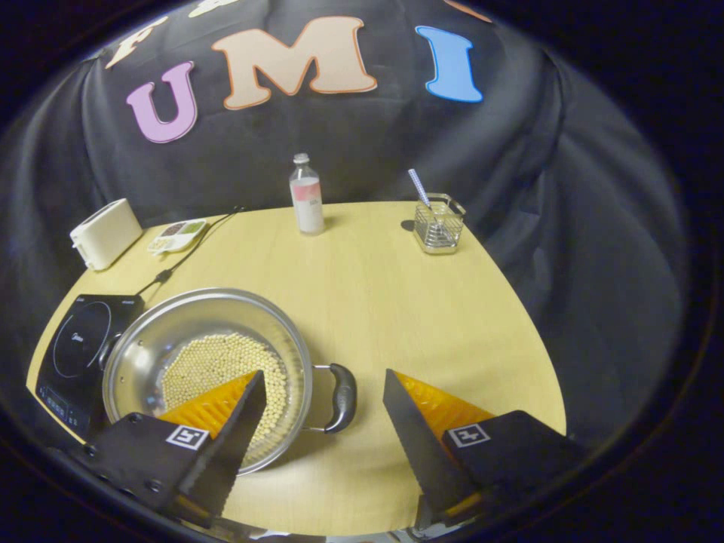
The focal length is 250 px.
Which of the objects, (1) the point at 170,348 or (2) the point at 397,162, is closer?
(1) the point at 170,348

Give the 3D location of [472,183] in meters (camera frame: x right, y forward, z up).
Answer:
(0.330, 0.611, 0.286)

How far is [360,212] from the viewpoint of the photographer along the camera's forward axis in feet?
2.014

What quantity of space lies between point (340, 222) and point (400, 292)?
0.276 meters

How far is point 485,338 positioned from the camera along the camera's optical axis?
0.310 m

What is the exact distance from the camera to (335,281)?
40.1 cm

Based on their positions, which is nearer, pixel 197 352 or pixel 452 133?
pixel 197 352

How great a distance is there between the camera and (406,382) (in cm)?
12.3

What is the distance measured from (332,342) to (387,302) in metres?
0.112

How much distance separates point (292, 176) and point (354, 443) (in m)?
0.511

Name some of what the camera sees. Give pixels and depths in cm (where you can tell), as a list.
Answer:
- black induction cooktop (79, 344)
- small bottle (306, 196): 45.5 cm
- white toaster (105, 234)
- wooden table (400, 302): 36.7 cm
- divided dish (177, 234): 49.4 cm
- steel pot (196, 354): 25.5 cm

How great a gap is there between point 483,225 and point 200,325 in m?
0.812

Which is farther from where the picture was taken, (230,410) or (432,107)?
(432,107)

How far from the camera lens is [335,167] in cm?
57.1

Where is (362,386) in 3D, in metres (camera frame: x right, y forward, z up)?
(0.005, 0.256, -0.153)

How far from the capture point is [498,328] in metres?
0.324

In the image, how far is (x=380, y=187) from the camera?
0.624 m

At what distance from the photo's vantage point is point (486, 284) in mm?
402
